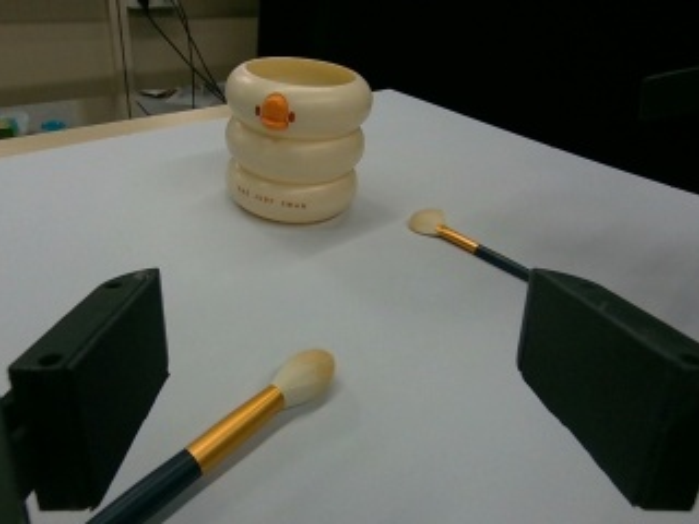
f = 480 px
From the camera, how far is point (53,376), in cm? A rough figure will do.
6 cm

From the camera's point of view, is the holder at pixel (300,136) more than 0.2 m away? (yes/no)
yes

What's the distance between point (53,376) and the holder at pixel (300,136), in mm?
266 mm

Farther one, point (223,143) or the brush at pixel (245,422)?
point (223,143)

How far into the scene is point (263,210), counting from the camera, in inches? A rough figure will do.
13 in

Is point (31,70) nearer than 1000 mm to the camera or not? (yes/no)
no

